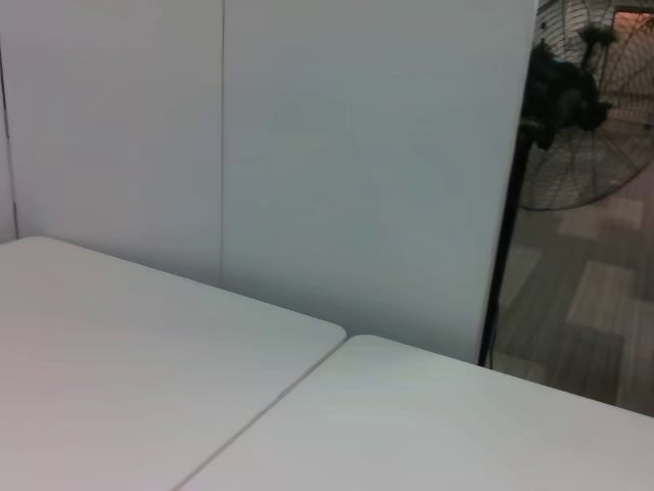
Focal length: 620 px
pixel (277, 327) camera depth:
0.799 meters.
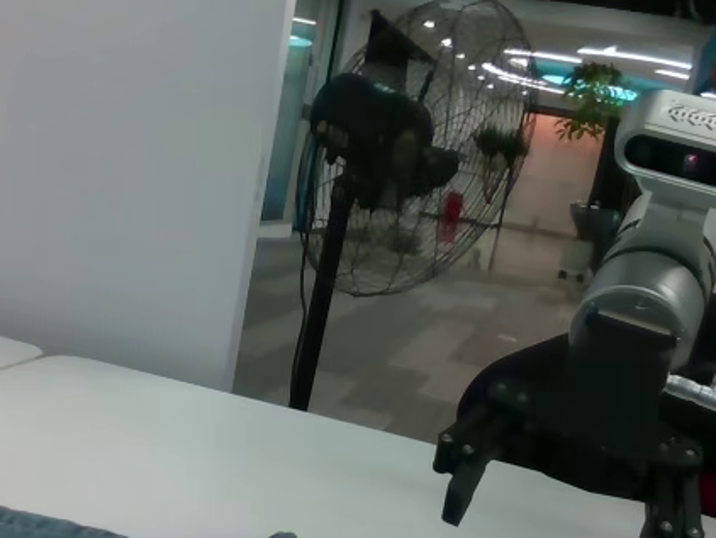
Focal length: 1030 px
pixel (441, 336) camera depth:
4.058 meters.
